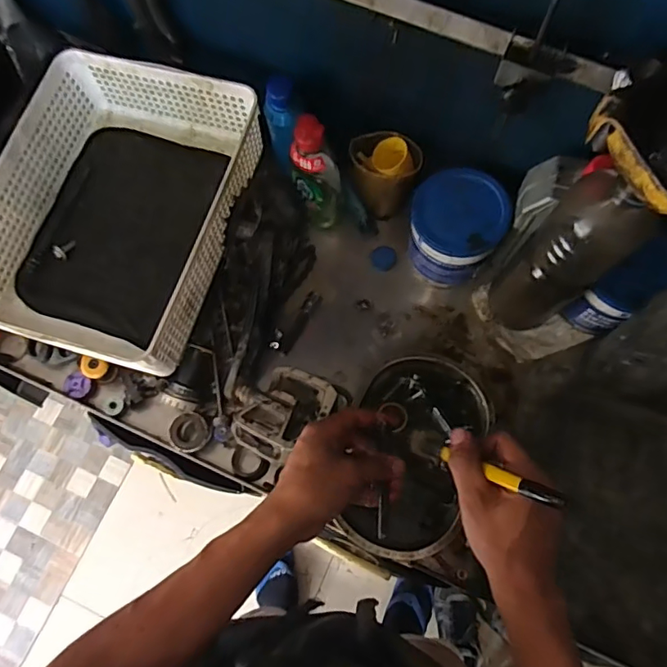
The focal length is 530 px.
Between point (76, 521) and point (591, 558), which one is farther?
point (76, 521)

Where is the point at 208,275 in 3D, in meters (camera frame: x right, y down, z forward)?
(-0.138, -0.062, 0.589)

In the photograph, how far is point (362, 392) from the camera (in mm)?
584

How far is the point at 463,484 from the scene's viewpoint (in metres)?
0.42

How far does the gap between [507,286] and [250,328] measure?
11.10 inches

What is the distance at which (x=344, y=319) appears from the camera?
64.8cm

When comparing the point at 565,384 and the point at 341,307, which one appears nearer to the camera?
the point at 565,384

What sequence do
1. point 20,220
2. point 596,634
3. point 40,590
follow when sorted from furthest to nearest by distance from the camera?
1. point 40,590
2. point 20,220
3. point 596,634

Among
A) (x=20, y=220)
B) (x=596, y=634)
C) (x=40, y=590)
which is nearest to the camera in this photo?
(x=596, y=634)

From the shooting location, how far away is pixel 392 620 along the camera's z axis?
4.062 feet

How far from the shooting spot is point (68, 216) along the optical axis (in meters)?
0.63

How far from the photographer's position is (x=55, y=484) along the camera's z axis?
1.41 metres

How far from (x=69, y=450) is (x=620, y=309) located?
1.39m

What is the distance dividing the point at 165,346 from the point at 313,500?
0.22 metres

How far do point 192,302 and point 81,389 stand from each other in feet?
0.59

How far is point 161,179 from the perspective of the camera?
2.172 ft

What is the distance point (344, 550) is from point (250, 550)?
1.561 ft

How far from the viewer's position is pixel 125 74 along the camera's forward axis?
0.63 metres

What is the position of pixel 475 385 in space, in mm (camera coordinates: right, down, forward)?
(159, 61, 584)

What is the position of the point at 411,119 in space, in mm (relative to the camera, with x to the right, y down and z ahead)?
(86, -232, 597)

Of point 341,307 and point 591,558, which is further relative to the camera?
point 341,307

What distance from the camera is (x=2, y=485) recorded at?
4.610 ft

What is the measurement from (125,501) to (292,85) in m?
1.20
